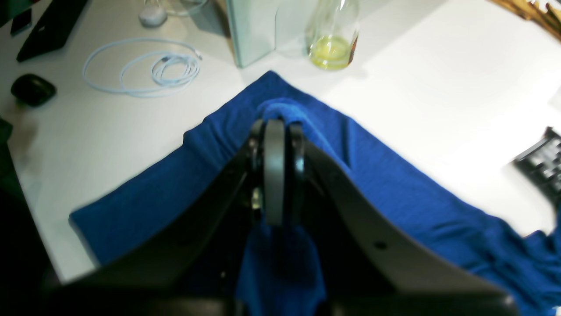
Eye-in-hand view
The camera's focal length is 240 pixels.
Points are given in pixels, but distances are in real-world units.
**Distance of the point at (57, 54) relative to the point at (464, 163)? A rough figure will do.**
823 millimetres

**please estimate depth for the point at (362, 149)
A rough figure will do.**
385 millimetres

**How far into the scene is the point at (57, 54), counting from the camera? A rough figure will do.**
519 millimetres

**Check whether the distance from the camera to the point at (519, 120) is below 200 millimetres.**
no

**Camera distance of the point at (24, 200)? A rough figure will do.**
349 millimetres

